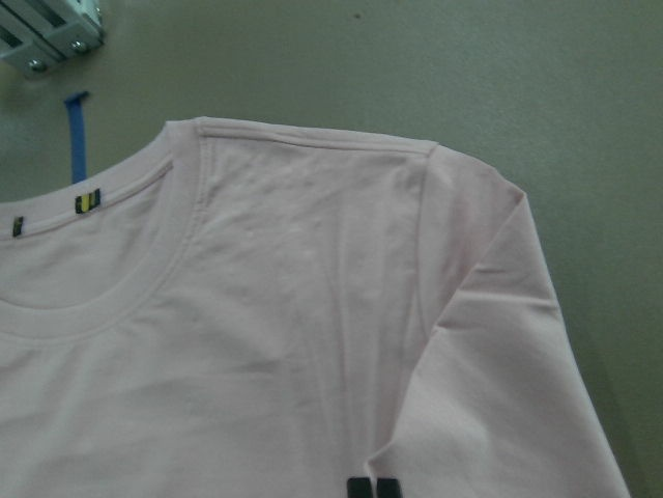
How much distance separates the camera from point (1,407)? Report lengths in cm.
It's roughly 25.6 cm from the lens.
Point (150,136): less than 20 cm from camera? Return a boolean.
false
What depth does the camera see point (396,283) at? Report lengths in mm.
220 mm or so.
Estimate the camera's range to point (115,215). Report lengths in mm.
Depth: 274 mm.
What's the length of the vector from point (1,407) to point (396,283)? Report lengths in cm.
~22.1 cm
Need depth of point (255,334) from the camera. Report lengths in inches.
That's 9.1 in.
